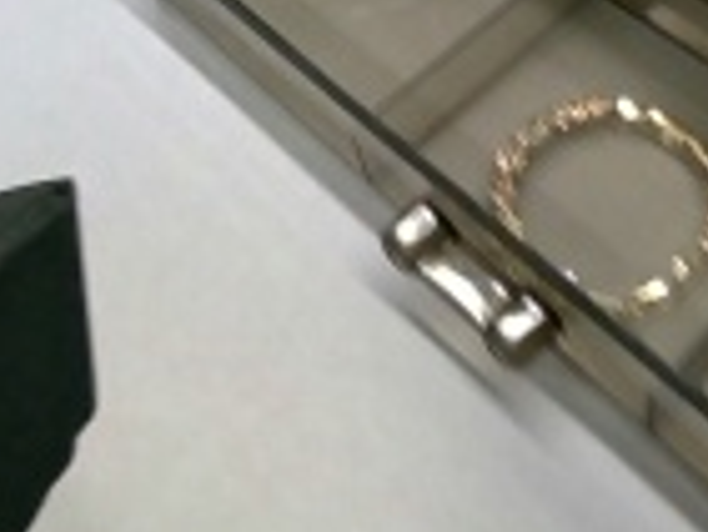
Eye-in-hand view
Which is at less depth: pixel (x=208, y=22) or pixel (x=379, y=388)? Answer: pixel (x=379, y=388)
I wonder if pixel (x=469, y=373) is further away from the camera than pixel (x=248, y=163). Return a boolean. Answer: false
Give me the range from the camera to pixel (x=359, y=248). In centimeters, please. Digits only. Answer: 21.0
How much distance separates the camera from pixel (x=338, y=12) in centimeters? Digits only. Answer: 23.9
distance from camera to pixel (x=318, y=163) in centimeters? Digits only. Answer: 22.1
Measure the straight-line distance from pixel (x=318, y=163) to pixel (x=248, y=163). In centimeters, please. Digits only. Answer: 1.5
